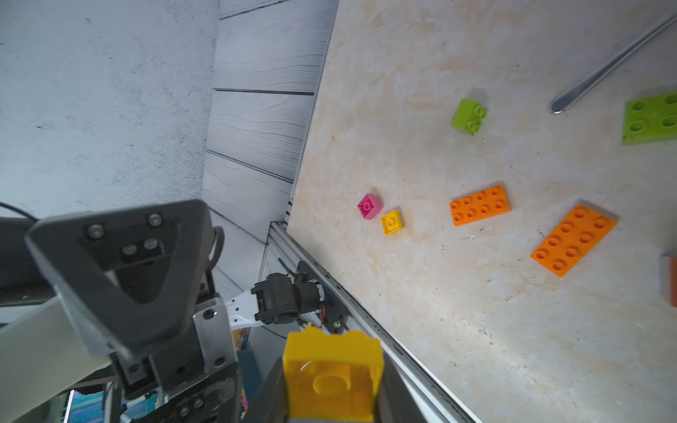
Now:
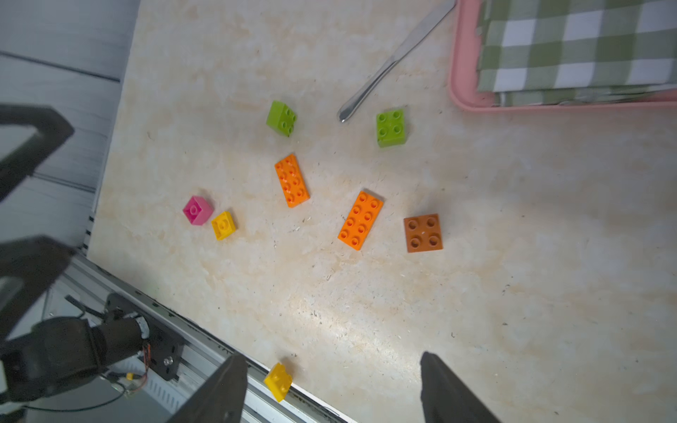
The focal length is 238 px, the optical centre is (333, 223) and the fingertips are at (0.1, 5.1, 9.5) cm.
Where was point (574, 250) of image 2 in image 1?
out of view
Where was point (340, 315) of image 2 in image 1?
[520, 344]
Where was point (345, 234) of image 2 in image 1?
[542, 254]
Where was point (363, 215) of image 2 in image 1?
[577, 236]
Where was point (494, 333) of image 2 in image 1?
out of view
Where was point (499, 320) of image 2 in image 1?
out of view
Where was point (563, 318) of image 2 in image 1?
out of view
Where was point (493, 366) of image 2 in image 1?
out of view
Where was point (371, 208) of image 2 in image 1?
[594, 228]
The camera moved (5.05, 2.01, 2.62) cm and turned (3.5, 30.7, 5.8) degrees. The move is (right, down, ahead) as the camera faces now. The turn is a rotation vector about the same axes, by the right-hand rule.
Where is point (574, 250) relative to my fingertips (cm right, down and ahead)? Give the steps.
Same point in image 1: out of view, so can't triangulate
Depth by eye ≈ 22.7 cm
Right of the camera ≈ 23.1 cm
Down from the camera ≈ 2.4 cm
Offset = (right, down, depth) - fingertips = (23.1, 2.4, 22.7) - (0.1, 5.1, 9.5) = (23.0, -2.7, 13.2) cm
If I closed now, would that point be between the fingertips? no
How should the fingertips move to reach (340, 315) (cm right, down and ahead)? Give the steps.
Same point in image 1: (520, 344)
Lens distortion: small
Without the rotation = (520, 344) rotated by (-3.5, -30.7, -5.8) degrees = (376, 324)
Shift in x = 376 - 340 = 36 px
Pixels from centre = 376 - 333 = 43 px
Depth = (focal length · move right - pixels from centre · move ahead) / shift = (238 · 5.05 - 43 · 2.62) / 36 = (1201.9 - 112.66) / 36 = 1089.24 / 36 = 30.3 cm
Right of the camera ≈ 0.9 cm
Down from the camera ≈ 10.9 cm
Offset = (right, down, depth) - fingertips = (0.9, 10.9, 30.3) - (0.1, 5.1, 9.5) = (0.8, 5.8, 20.8) cm
If I closed now, would that point be between the fingertips? no
